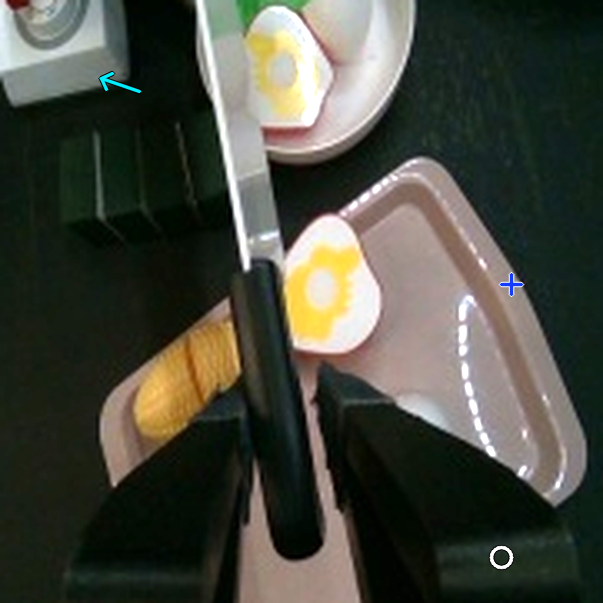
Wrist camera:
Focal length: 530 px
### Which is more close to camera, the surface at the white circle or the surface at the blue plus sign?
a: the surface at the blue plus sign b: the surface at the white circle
b

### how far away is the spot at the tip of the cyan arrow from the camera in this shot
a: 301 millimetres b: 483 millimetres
a

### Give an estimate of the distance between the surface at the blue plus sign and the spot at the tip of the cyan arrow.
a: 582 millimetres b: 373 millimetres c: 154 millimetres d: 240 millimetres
d

